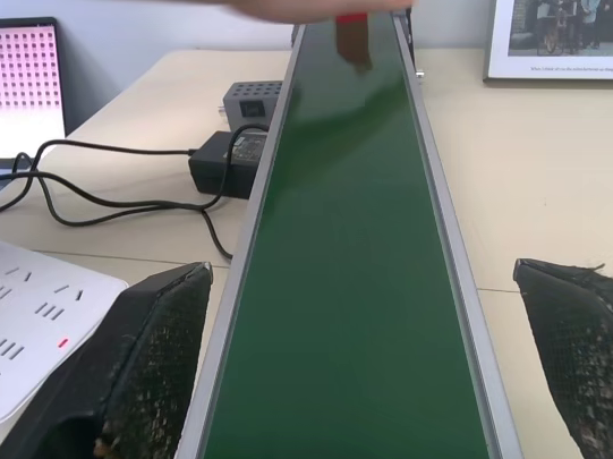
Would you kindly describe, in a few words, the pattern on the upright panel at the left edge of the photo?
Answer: Rows of pink marks
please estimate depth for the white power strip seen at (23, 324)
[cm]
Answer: Approximately 25.1 centimetres.
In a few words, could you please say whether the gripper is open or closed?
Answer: It is open
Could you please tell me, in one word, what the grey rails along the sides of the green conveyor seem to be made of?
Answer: Metal
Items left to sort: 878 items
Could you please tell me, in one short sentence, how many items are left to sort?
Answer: There are 878 items left to sort.
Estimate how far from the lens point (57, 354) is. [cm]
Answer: Approximately 23.0 centimetres.
